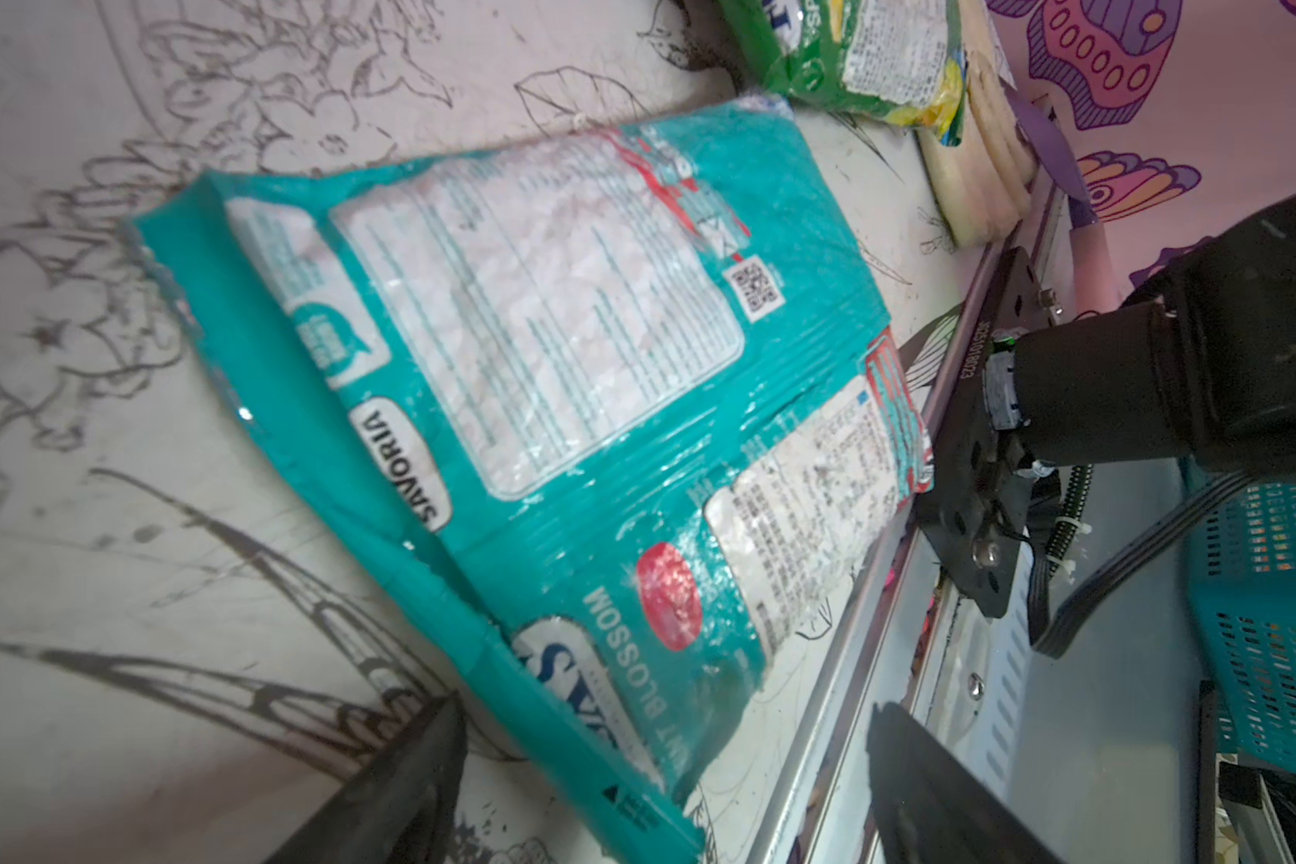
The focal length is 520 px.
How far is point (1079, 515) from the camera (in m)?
0.309
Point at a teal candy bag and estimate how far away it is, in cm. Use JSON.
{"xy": [553, 385], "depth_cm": 8.8}
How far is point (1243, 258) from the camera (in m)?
0.177
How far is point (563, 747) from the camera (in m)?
0.087
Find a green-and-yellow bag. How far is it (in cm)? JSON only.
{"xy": [856, 39], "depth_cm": 16.4}
